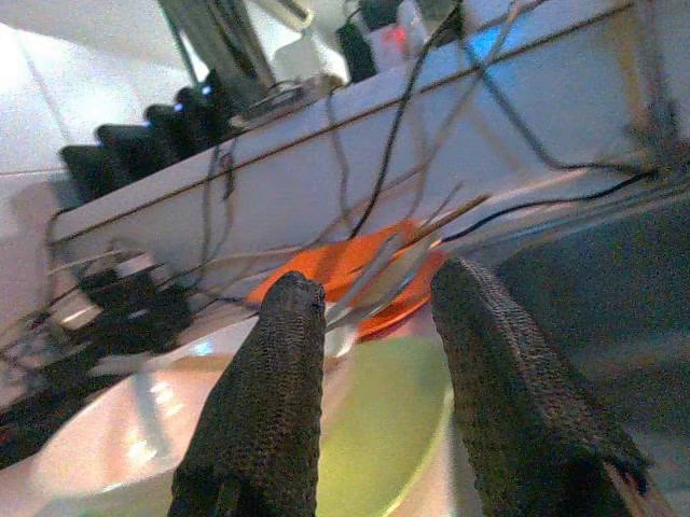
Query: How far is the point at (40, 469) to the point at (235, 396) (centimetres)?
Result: It's about 19.7 cm.
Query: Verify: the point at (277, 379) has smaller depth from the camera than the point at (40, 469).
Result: yes
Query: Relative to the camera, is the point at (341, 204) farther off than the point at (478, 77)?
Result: yes
